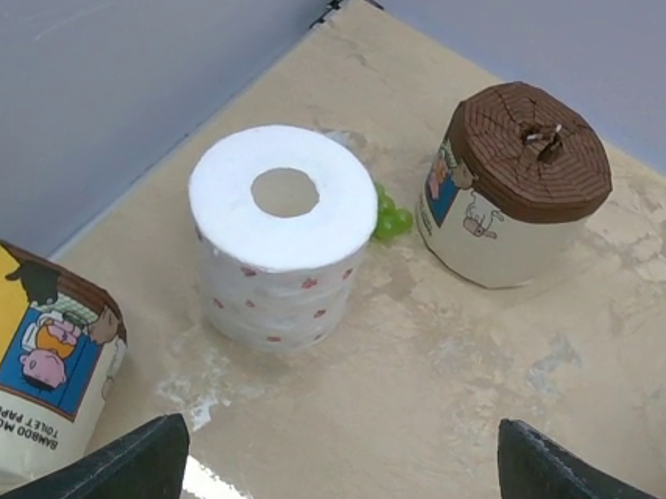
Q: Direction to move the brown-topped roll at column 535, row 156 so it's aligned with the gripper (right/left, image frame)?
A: left
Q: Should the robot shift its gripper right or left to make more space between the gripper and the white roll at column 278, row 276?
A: right
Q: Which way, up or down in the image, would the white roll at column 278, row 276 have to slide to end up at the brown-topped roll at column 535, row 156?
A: up
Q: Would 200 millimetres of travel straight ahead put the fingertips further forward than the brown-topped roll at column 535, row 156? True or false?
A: false
